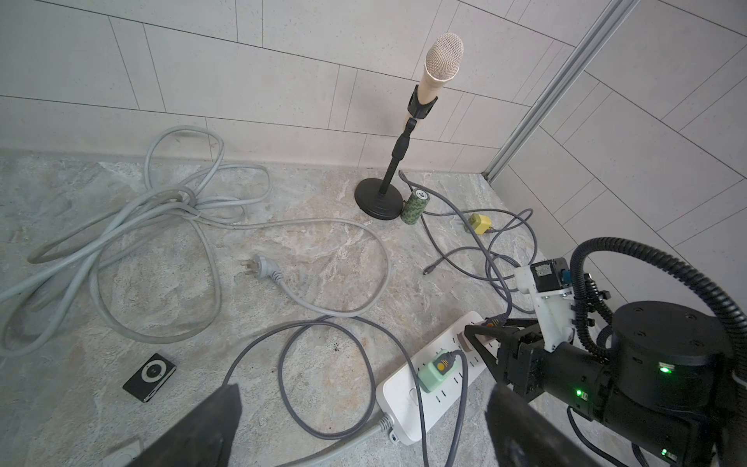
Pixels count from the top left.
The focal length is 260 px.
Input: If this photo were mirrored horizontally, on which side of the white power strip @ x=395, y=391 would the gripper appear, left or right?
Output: right
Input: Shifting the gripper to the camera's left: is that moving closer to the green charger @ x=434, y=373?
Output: no
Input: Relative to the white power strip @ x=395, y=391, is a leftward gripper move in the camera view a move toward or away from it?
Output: away from
